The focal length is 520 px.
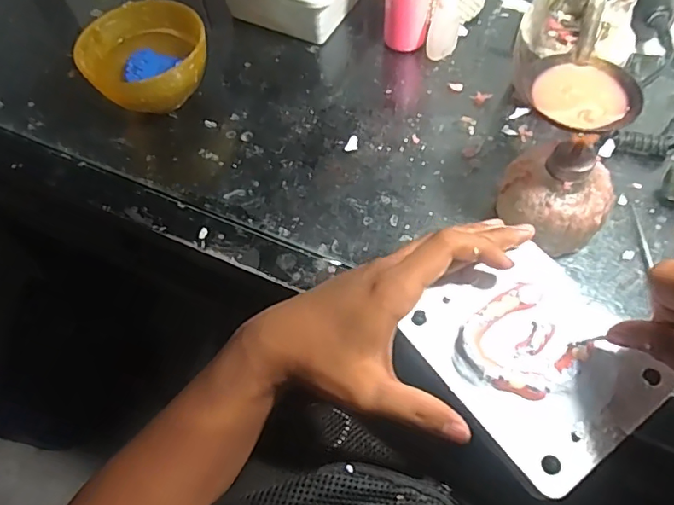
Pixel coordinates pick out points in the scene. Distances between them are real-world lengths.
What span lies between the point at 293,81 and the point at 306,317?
0.265 metres

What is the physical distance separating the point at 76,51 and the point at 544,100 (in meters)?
0.375

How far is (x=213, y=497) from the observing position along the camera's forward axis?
353mm

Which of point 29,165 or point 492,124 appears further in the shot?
point 29,165

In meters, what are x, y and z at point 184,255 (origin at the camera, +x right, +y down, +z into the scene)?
(-0.354, 0.006, 1.189)

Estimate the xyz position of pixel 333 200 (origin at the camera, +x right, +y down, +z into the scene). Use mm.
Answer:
(-3, -43, 423)

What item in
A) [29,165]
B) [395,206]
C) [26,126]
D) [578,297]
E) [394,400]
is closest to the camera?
[394,400]

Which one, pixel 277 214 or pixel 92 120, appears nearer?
pixel 277 214

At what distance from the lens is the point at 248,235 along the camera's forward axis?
0.412 m

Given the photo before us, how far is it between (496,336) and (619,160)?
0.213 meters

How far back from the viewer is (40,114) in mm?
479

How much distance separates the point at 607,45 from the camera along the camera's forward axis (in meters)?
0.403

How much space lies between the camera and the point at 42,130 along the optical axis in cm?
47.1

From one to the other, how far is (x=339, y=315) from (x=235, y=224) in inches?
5.75

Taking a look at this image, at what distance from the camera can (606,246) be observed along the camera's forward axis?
39.1 cm

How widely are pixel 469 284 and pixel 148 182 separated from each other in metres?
0.280

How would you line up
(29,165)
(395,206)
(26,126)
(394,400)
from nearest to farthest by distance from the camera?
1. (394,400)
2. (395,206)
3. (26,126)
4. (29,165)

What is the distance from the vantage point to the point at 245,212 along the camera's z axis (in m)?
0.421

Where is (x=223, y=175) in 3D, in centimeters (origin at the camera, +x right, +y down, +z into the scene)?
(-9.8, -6.6, 43.9)

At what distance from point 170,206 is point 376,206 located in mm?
172

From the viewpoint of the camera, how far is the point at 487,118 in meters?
0.456

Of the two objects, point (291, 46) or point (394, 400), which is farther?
point (291, 46)

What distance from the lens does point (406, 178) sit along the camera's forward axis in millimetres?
431
